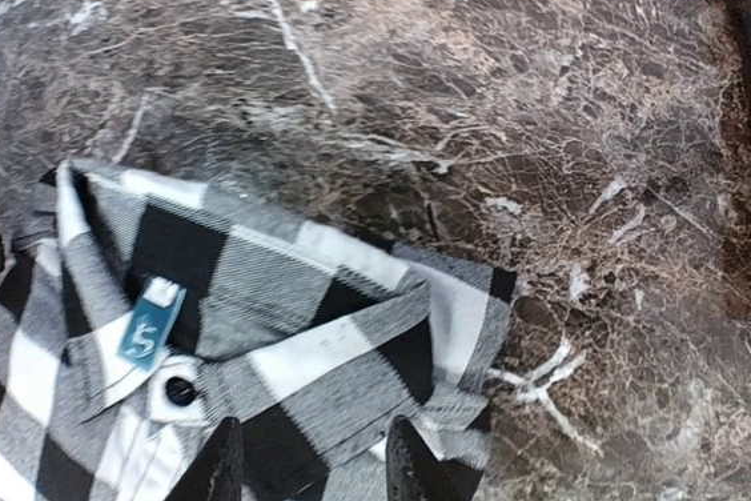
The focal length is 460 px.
Q: How far ahead of the fingertips is the cloth at pixel x=314, y=336, measured along the gripper's pointing direction in meters? Format: JSON
A: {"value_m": 0.055}
Q: Is the cloth at pixel x=314, y=336 within 0.03 m of the gripper's line of approach? Format: JSON
A: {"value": true}
